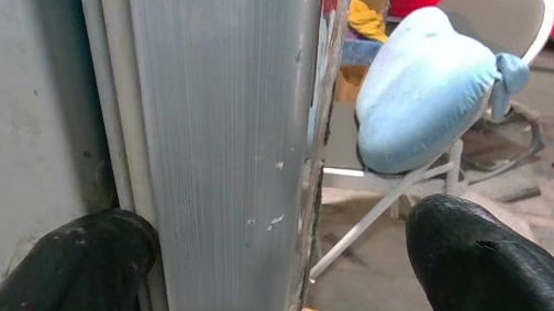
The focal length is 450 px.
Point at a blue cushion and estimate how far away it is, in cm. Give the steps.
Position in the image: (429, 79)
Edges: (364, 163), (466, 36)
Size in pixels = √((466 - 364)² + (163 - 36)²) = 163 px
Physical size ≈ 29.5 cm
Distance from the camera = focal length · physical size / size in pixels = 450 · 29.5 / 163 = 81.4 cm
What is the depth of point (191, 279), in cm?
9.9
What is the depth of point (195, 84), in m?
0.074
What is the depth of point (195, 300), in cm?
10.3
